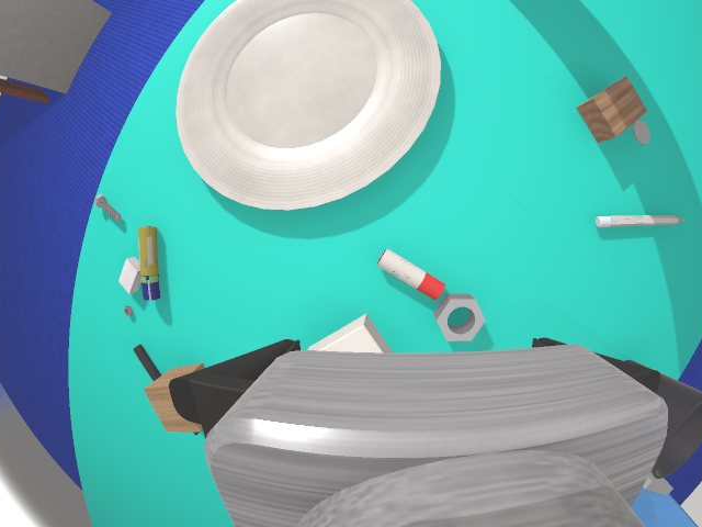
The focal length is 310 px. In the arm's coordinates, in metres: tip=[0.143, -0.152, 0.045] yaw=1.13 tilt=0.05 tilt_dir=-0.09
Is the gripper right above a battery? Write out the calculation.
Battery: at (410, 275)
Where the gripper would land: (405, 287)
Error right in the picture: about 0.003 m
Error up in the picture: about 0.012 m
Picture right, in the arm's axes = (cos(yaw), sin(yaw)) = (cos(1.13), sin(1.13)) = (0.427, 0.904)
Picture up, in the arm's axes = (-sin(yaw), cos(yaw)) = (-0.904, 0.427)
Move = error right * picture right + error up * picture up = 0.003 * (0.427, 0.904) + 0.012 * (-0.904, 0.427) = (-0.010, 0.008) m
New position = tip + move = (0.143, -0.152) + (-0.010, 0.008) = (0.133, -0.144) m
Distance to move = sqrt((-0.010)^2 + 0.008^2) = 0.013 m
Lined up (within 0.02 m)? 0.013 < 0.02, so yes
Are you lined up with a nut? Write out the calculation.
Nut: at (467, 326)
Where the gripper would land: (405, 287)
Error right in the picture: about 0.048 m
Error up in the picture: about -0.028 m
Picture right, in the arm's axes = (cos(yaw), sin(yaw)) = (cos(1.13), sin(1.13)) = (0.427, 0.904)
Picture up, in the arm's axes = (-sin(yaw), cos(yaw)) = (-0.904, 0.427)
Move = error right * picture right + error up * picture up = 0.048 * (0.427, 0.904) + (-0.028) * (-0.904, 0.427) = (0.046, 0.031) m
New position = tip + move = (0.143, -0.152) + (0.046, 0.031) = (0.189, -0.121) m
Distance to move = sqrt(0.046^2 + 0.031^2) = 0.055 m
Lined up (within 0.02 m)? 0.055 >= 0.02, so no
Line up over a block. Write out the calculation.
Block: at (612, 110)
Where the gripper would land: (405, 287)
Error right in the picture: about 0.168 m
Error up in the picture: about 0.146 m
Picture right, in the arm's axes = (cos(yaw), sin(yaw)) = (cos(1.13), sin(1.13)) = (0.427, 0.904)
Picture up, in the arm's axes = (-sin(yaw), cos(yaw)) = (-0.904, 0.427)
Move = error right * picture right + error up * picture up = 0.168 * (0.427, 0.904) + 0.146 * (-0.904, 0.427) = (-0.060, 0.214) m
New position = tip + move = (0.143, -0.152) + (-0.060, 0.214) = (0.083, 0.062) m
Distance to move = sqrt((-0.060)^2 + 0.214^2) = 0.222 m
Already lined up (within 0.02 m)? 0.222 >= 0.02, so no
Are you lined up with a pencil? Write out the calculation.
Pencil: at (636, 221)
Where the gripper would land: (405, 287)
Error right in the picture: about 0.210 m
Error up in the picture: about 0.058 m
Picture right, in the arm's axes = (cos(yaw), sin(yaw)) = (cos(1.13), sin(1.13)) = (0.427, 0.904)
Picture up, in the arm's axes = (-sin(yaw), cos(yaw)) = (-0.904, 0.427)
Move = error right * picture right + error up * picture up = 0.210 * (0.427, 0.904) + 0.058 * (-0.904, 0.427) = (0.037, 0.215) m
New position = tip + move = (0.143, -0.152) + (0.037, 0.215) = (0.180, 0.063) m
Distance to move = sqrt(0.037^2 + 0.215^2) = 0.218 m
Lined up (within 0.02 m)? 0.218 >= 0.02, so no
